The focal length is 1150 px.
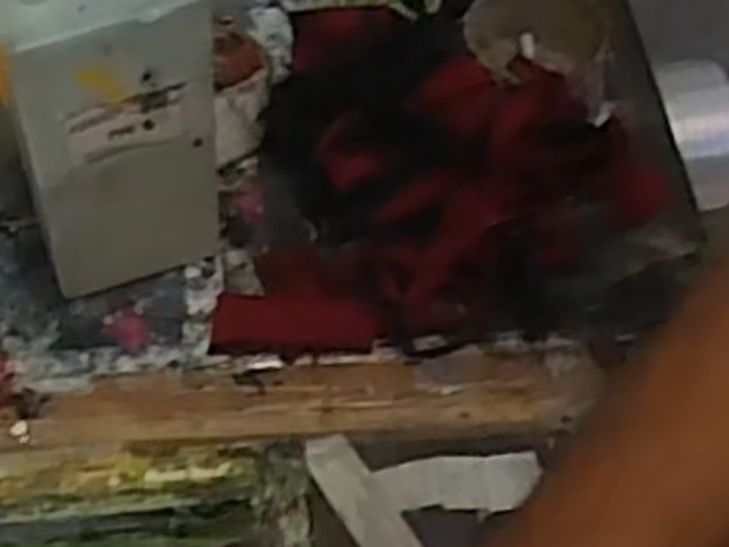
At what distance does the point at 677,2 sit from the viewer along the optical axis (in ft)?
2.977

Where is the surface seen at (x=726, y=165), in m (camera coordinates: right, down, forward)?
(0.214, -0.063, 0.759)

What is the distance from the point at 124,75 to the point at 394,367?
0.698ft

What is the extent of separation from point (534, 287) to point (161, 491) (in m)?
0.246

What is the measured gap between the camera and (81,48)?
0.489 m

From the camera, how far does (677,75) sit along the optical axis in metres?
0.784

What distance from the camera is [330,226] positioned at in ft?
2.168

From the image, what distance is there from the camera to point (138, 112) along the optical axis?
1.755 feet

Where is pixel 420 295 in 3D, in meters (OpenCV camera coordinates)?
(0.027, 0.013, 0.628)

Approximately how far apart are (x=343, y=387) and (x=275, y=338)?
0.045 m

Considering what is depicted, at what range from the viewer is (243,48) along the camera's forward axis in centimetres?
69.4

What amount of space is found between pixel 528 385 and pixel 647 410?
0.185 meters

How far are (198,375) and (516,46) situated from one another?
11.92 inches

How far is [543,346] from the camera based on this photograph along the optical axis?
0.637 metres

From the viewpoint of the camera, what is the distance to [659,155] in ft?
2.396

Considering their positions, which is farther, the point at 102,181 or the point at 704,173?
the point at 704,173

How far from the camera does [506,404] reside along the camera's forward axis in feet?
2.013

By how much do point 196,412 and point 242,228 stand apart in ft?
0.391

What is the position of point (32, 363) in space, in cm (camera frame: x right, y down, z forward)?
(-17.9, 4.8, 60.0)
